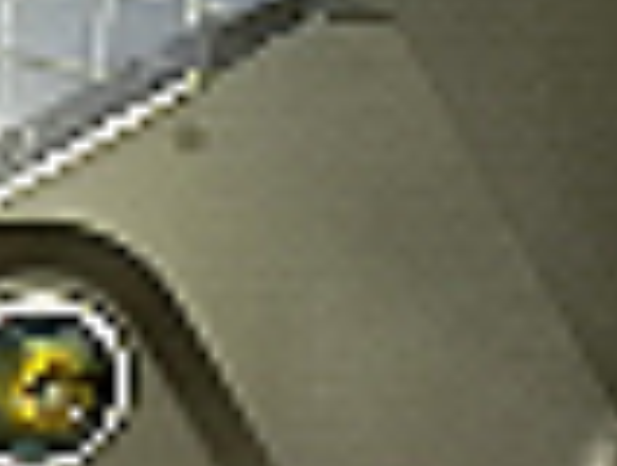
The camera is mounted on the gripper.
[INFO] camera-to-surface at 40,390 distance: 31.6 cm.
[INFO] the surface at 52,448 distance from lens: 32.2 cm.
[INFO] the surface at 64,390 depth: 31.8 cm.
[INFO] camera-to-surface at 355,390 distance: 36.5 cm.
